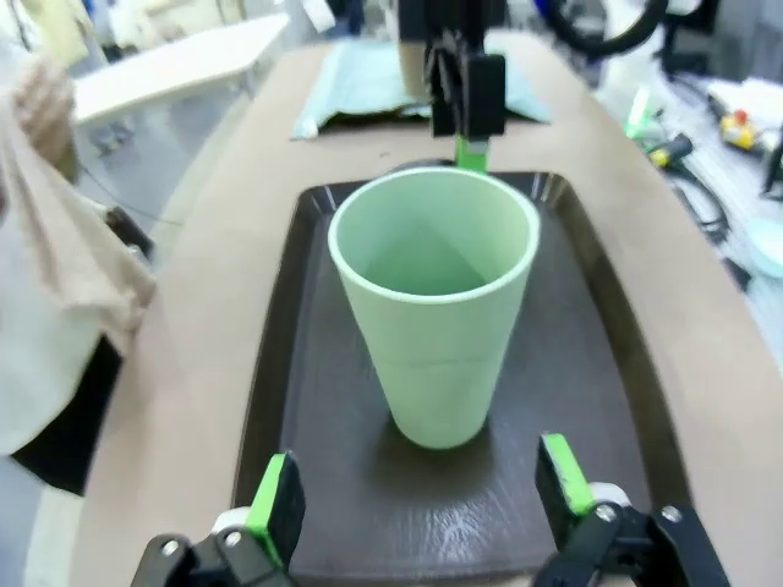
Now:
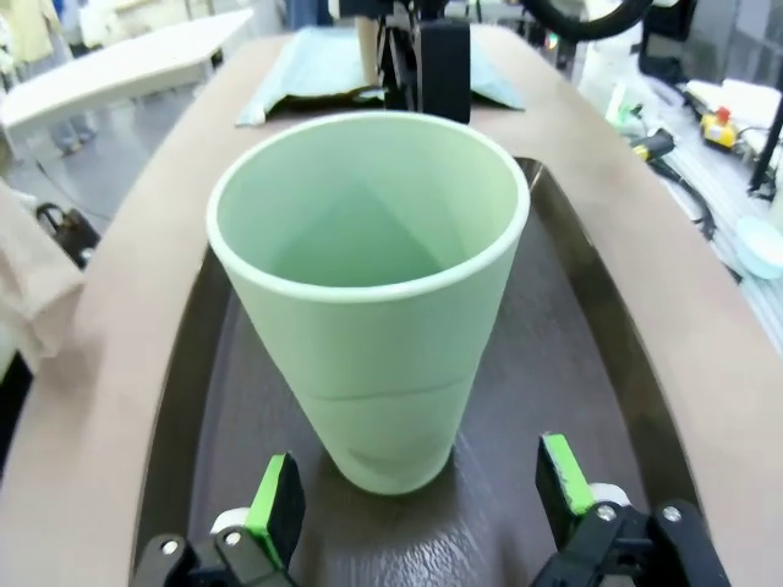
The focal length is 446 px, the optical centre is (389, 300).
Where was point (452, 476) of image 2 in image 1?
[487, 435]
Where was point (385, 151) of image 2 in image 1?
[441, 195]
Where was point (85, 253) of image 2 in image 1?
[131, 249]
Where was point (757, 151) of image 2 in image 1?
[771, 152]
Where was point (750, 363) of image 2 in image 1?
[741, 353]
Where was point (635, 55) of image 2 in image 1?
[657, 60]
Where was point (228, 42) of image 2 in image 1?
[266, 49]
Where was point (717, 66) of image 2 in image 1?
[743, 58]
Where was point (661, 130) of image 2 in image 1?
[680, 134]
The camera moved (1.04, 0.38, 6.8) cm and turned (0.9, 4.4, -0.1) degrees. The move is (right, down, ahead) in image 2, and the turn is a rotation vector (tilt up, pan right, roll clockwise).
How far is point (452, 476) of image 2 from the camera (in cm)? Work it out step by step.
In image 1: (487, 435)
Lens distortion: too large to triangulate
Depth: about 22.0 cm
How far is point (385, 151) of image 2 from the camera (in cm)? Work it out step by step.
In image 1: (441, 195)
Lens distortion: small
With the camera's turn undone = (441, 195) rotated by (-0.9, -4.4, 0.1) degrees = (407, 203)
Parallax in y = 203 - 151 = 52 px
Pixels from centre = 203 - 300 = -97 px
Depth = (focal length * move down - pixels from centre * move ahead) / parallax = (446 * 0.38 - (-97) * 6.8) / 52 = (169.48 - (-659.6)) / 52 = 829.08 / 52 = 15.9 cm
